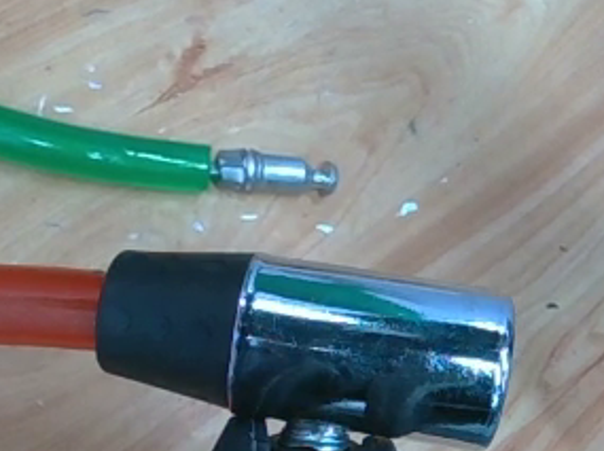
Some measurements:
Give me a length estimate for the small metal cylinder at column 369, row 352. 3.8 centimetres.
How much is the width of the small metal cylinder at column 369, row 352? 2.2 centimetres.
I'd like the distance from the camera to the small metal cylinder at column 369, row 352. 12.7 centimetres.
